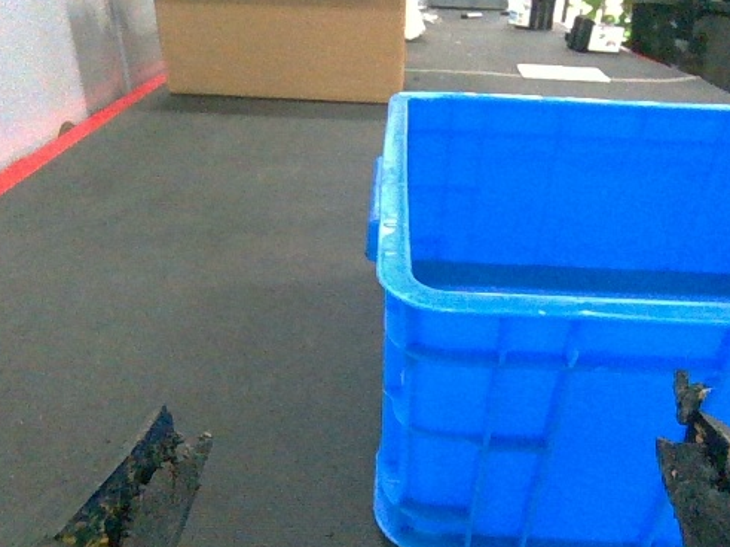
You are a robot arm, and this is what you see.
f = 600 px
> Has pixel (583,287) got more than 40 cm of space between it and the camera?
Yep
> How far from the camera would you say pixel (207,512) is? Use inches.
Approximately 13.3 in
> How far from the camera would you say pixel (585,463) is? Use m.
Approximately 0.266 m
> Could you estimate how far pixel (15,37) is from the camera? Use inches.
Approximately 34.5 in
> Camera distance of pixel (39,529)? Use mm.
Approximately 69 mm
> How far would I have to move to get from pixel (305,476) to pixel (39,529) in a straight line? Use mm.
Approximately 306 mm
